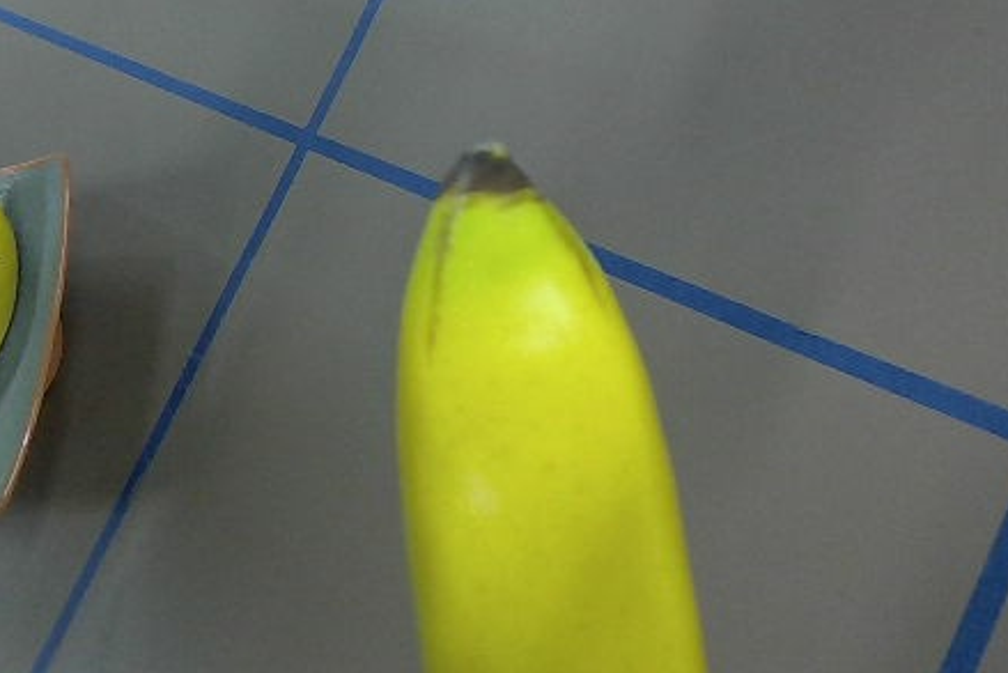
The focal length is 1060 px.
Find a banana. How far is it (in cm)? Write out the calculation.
Location: (547, 543)
Opposite edges: (400, 472), (662, 438)
Size in pixels = sqrt((662 - 400)^2 + (472 - 438)^2) = 264 px
Real size ≈ 3.4 cm
Distance = focal length * real size / size in pixels = 1060 * 3.4 / 264 = 13.7 cm
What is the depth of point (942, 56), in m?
0.434
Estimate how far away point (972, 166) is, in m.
0.414
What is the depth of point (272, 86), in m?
0.641
